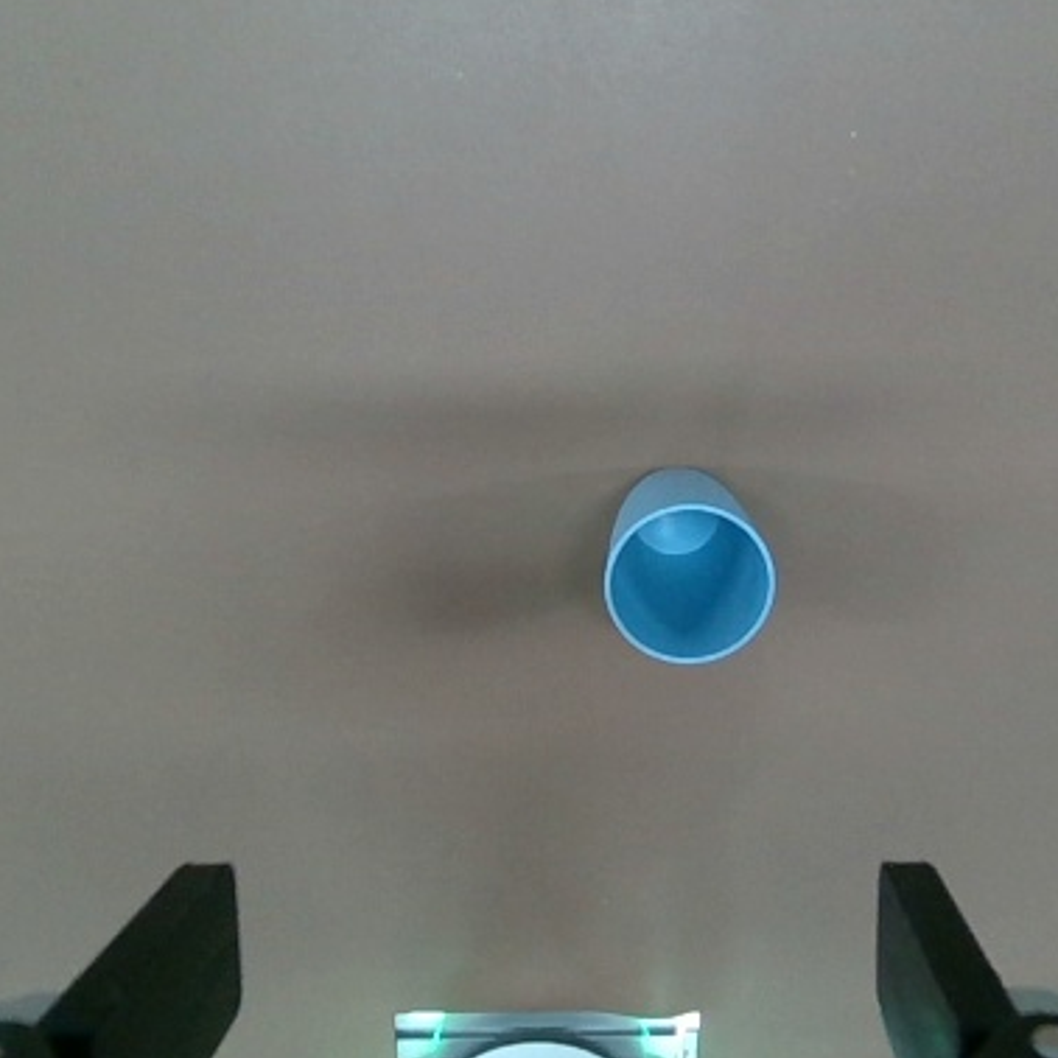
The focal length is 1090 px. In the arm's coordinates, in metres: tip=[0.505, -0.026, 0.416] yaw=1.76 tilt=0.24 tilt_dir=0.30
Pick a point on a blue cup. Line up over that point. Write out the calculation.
Blue cup: at (692, 575)
Going straight down, the gripper lands at: (587, 338)
Error right in the image ≈ 0.053 m
Error up in the image ≈ -0.124 m
Image right, in the arm's axes = (cos(yaw), sin(yaw)) = (cos(1.76), sin(1.76)) = (-0.188, 0.982)
Image up, in the arm's axes = (-sin(yaw), cos(yaw)) = (-0.982, -0.188)
Move = error right · image right + error up · image up = 0.053 · (-0.188, 0.982) + (-0.124) · (-0.982, -0.188) = (0.112, 0.075) m
New position = tip + move = (0.505, -0.026) + (0.112, 0.075) = (0.617, 0.049) m
Distance to move = √(0.112² + 0.075²) = 0.135 m
Lined up before the move (within 0.02 m)? 0.135 ≥ 0.02, so no
